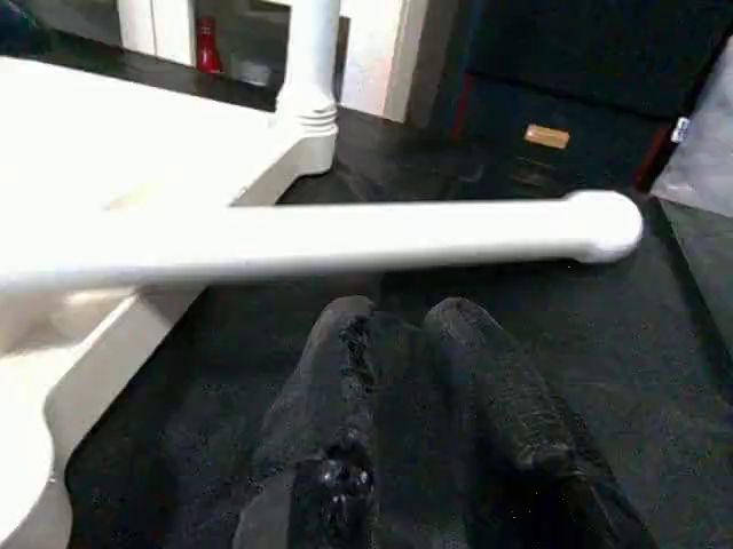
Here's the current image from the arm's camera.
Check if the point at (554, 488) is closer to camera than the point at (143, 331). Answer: Yes
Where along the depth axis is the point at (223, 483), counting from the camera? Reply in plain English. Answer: The camera is 14.7 centimetres from the point at (223, 483).
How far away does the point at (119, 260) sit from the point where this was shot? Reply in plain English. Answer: About 16.8 centimetres from the camera.
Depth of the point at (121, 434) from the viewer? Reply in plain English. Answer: Its depth is about 15.5 centimetres.
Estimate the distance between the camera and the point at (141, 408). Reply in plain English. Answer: About 16.4 centimetres from the camera.
